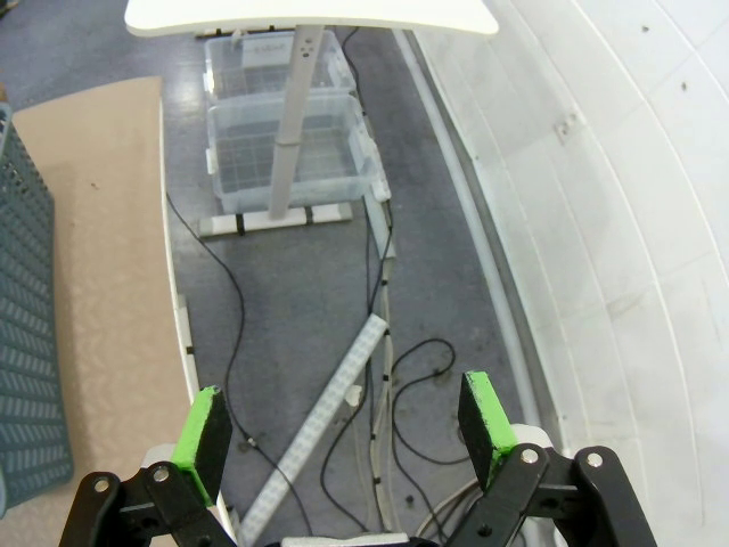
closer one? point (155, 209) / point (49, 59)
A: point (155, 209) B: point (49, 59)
A: point (155, 209)
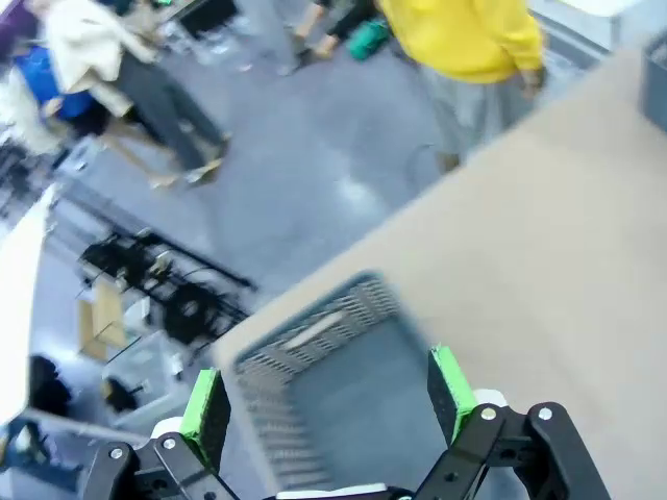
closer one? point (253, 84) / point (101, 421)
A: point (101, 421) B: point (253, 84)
A: point (101, 421)
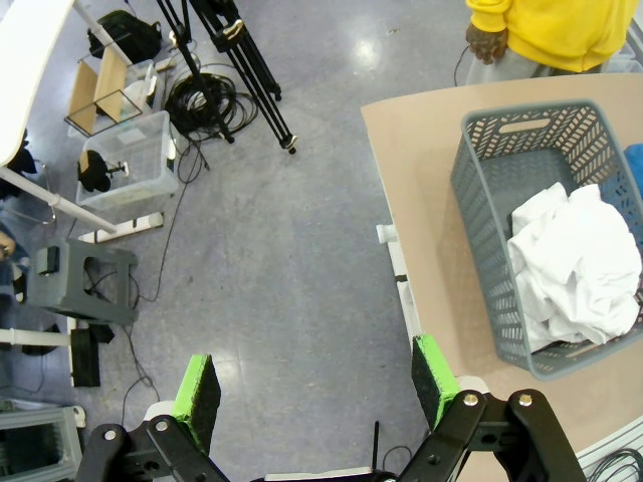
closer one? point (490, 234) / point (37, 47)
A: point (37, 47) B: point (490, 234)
B: point (490, 234)
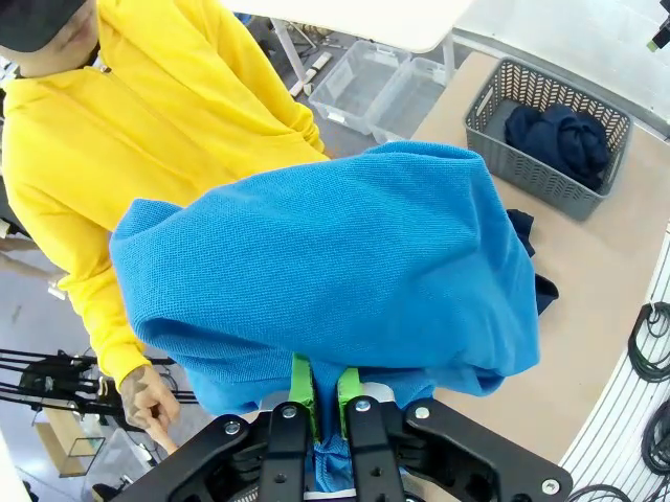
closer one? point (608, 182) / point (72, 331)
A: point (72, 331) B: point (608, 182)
B: point (608, 182)
